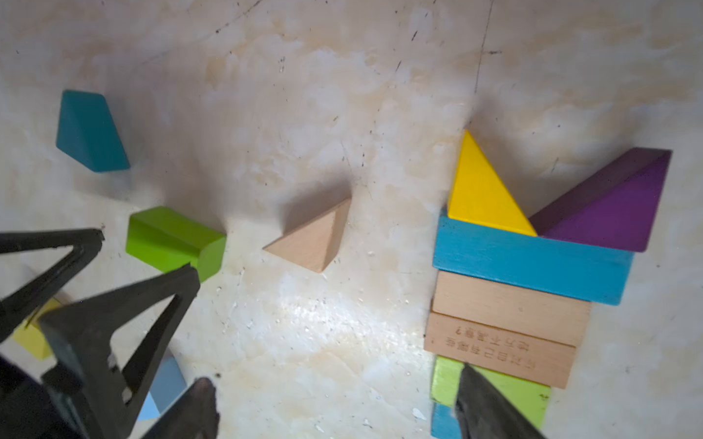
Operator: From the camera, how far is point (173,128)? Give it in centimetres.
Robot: I'd say 23.4 centimetres.
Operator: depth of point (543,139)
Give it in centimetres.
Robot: About 17.6 centimetres.
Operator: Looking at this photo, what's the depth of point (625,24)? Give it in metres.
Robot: Point (625,24) sits about 0.158 metres away.
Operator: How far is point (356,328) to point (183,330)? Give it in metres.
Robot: Roughly 0.151 metres in a straight line.
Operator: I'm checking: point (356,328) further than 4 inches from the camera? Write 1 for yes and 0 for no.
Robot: 1
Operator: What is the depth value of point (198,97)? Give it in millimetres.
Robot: Approximately 224 millimetres.
